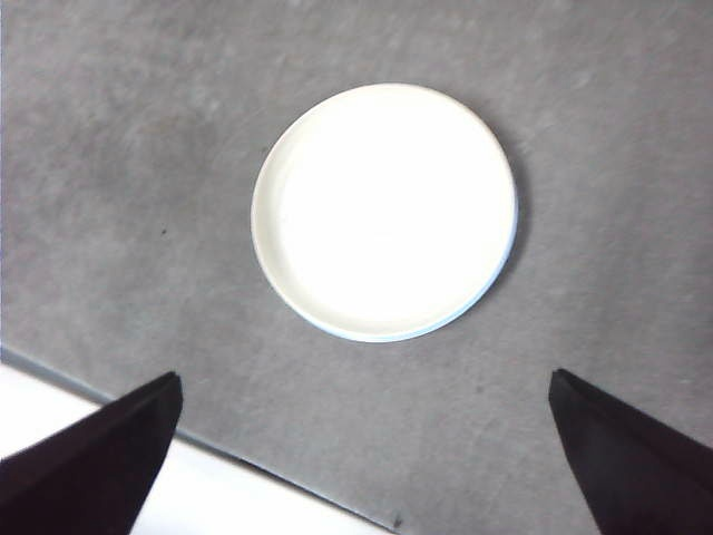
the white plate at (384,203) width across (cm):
20
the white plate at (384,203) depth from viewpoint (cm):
41
